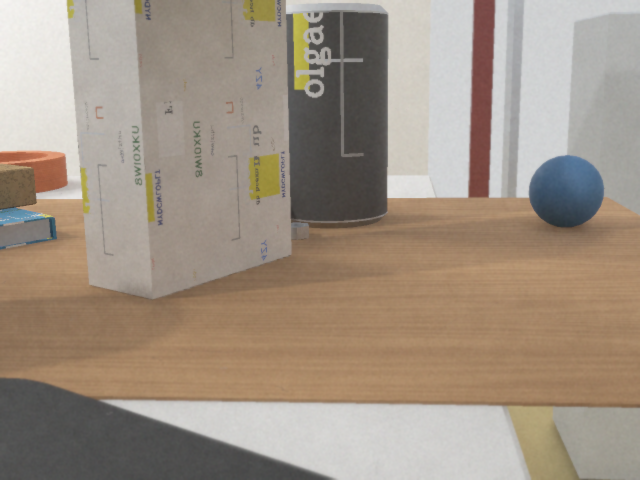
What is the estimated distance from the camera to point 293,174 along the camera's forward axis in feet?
1.440

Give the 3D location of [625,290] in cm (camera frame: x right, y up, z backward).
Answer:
(12.2, -2.0, -31.3)

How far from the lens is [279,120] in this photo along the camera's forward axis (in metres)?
0.359

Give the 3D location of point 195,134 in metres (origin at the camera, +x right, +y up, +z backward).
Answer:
(-0.050, 0.043, -0.316)

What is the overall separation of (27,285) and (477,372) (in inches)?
7.87

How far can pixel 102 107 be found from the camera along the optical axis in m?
0.304

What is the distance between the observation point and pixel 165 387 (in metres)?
0.224

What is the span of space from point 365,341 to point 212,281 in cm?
9.9

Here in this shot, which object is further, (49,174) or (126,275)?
(49,174)

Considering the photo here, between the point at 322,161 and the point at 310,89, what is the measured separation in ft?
0.129

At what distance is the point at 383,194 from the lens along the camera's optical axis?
451 mm

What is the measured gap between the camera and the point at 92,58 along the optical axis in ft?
0.992

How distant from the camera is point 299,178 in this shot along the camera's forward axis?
0.437 m

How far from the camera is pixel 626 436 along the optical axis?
1670 mm

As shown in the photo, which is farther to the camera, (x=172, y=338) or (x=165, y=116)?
(x=165, y=116)

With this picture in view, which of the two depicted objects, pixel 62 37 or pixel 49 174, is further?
pixel 62 37

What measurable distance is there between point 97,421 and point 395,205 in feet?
1.146

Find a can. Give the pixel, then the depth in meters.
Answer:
(337,113), 0.423 meters
